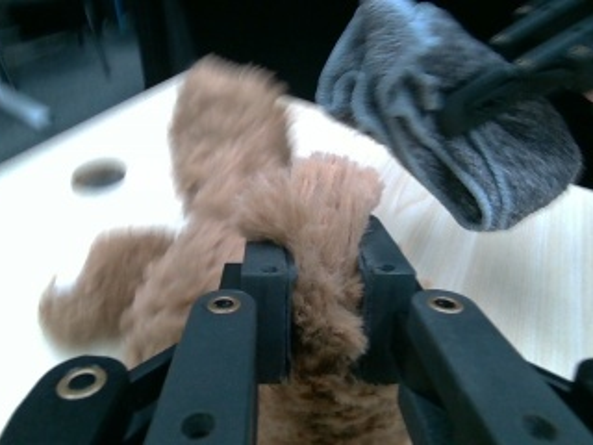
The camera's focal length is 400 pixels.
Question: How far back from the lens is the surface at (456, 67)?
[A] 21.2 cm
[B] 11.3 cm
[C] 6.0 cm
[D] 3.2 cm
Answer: [A] 21.2 cm

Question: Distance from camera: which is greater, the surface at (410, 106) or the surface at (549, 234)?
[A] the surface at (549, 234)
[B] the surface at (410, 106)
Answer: [A] the surface at (549, 234)

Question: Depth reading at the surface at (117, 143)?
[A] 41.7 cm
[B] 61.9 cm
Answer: [A] 41.7 cm

